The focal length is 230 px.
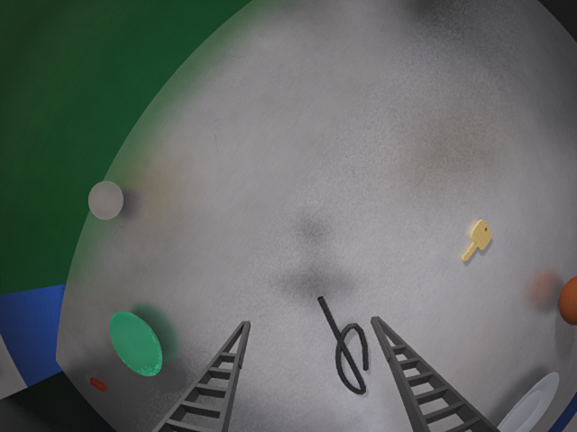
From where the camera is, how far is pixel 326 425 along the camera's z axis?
6.62 inches

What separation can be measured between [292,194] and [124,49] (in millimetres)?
399

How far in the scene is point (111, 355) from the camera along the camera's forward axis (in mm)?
198

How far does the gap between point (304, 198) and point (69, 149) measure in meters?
0.434

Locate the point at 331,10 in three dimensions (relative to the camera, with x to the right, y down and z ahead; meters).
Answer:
(0.051, -0.246, 0.195)

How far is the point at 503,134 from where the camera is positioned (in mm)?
167

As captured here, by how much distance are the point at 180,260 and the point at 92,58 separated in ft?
1.194

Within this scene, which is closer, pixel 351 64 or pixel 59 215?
pixel 351 64

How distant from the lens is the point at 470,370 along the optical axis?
15.5 cm

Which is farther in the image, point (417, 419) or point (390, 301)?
point (390, 301)

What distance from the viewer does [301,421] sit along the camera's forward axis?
171mm

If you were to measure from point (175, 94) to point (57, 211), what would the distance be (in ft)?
1.264

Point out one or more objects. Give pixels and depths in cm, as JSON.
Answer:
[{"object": "bowl", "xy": [135, 343], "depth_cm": 19.0}, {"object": "plug", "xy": [96, 382], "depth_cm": 18.9}, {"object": "ball", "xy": [105, 200], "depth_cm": 17.2}, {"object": "key", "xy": [478, 238], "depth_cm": 16.3}]

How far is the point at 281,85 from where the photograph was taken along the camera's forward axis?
0.636 feet

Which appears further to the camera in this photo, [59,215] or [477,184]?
[59,215]

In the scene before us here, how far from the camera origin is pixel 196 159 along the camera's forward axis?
0.197m

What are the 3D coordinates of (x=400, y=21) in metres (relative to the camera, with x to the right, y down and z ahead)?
(0.136, -0.237, 0.186)

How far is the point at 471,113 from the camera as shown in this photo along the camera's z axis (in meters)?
0.173
